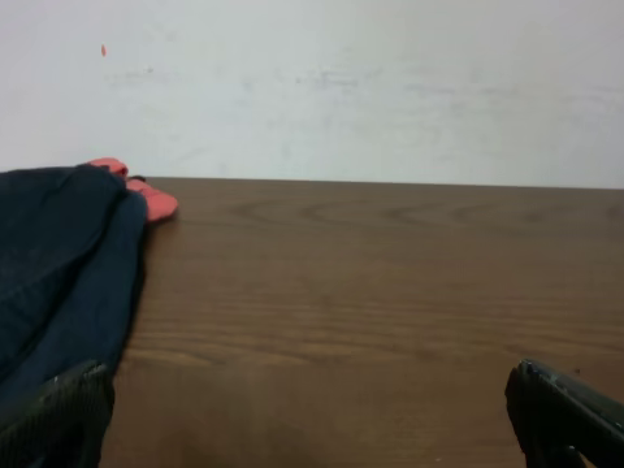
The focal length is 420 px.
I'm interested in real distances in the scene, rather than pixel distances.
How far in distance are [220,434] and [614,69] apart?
2.257 feet

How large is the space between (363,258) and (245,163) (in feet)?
0.810

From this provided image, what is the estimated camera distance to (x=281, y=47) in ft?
1.750

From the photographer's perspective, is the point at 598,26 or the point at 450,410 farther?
the point at 598,26

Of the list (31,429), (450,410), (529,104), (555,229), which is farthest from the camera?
(529,104)

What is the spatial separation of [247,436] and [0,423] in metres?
0.228

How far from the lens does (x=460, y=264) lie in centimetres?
46.1

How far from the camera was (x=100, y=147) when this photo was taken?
1.887 ft

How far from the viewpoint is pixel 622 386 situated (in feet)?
1.061

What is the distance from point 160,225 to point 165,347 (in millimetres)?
201

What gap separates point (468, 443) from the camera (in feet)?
0.897

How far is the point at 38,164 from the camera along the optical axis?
580 millimetres

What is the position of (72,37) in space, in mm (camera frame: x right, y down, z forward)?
(-289, -237, 505)

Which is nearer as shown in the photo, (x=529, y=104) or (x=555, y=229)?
(x=555, y=229)

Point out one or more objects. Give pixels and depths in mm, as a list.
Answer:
- white wall (310, 78): 556 mm

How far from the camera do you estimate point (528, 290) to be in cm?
42.5

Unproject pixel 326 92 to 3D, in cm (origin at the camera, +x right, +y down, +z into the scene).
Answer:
(2.0, -18.9, 56.7)

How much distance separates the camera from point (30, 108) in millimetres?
542
